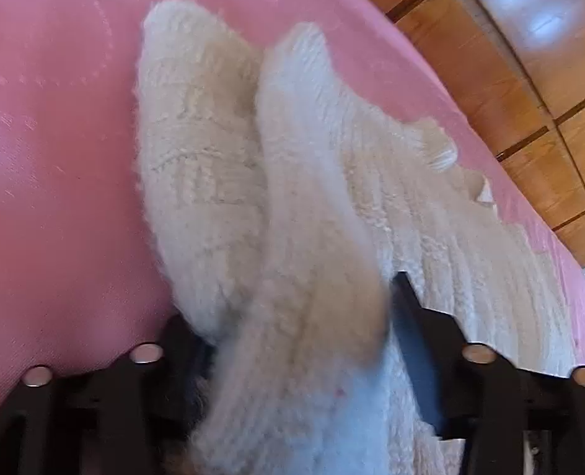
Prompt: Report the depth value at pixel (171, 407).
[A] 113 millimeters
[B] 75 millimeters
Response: [B] 75 millimeters

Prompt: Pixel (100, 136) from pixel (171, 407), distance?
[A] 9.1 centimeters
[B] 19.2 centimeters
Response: [A] 9.1 centimeters

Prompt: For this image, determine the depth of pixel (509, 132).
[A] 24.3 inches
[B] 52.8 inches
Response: [A] 24.3 inches

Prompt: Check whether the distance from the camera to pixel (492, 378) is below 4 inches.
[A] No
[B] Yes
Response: [B] Yes

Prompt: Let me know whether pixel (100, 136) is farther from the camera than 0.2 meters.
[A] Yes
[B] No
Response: [B] No

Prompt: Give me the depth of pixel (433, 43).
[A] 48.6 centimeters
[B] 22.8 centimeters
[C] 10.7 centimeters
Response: [A] 48.6 centimeters

